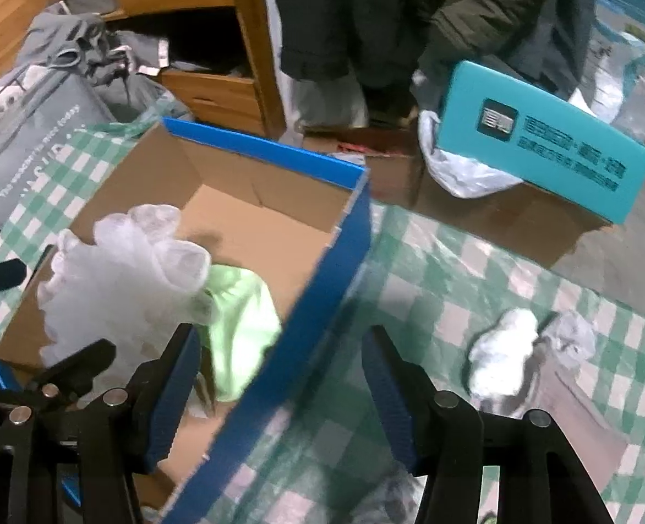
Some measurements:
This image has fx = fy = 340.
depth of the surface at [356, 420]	0.257 metres
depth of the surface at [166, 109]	0.592 metres
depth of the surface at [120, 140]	0.438 metres
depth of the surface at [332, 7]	0.401 metres
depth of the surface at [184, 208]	0.374 metres
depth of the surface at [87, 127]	0.491 metres
